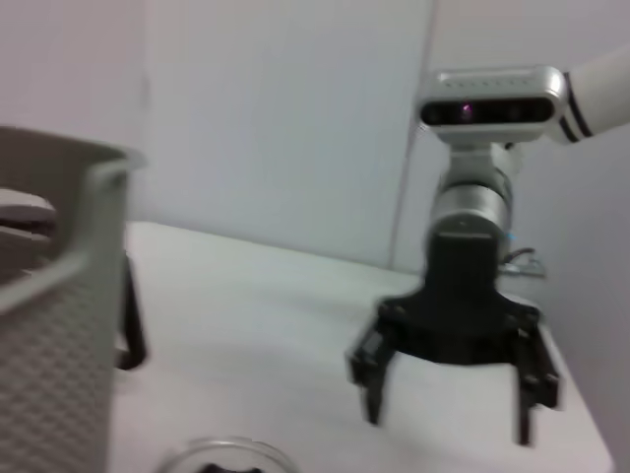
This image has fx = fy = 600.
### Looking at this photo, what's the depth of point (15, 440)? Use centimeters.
24.5 cm

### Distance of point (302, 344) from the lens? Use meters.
0.564 m

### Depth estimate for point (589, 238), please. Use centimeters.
77.8 cm

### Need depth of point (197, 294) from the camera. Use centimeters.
64.6 cm

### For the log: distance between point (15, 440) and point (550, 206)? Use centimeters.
69.8 cm

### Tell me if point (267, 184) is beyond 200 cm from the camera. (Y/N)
N

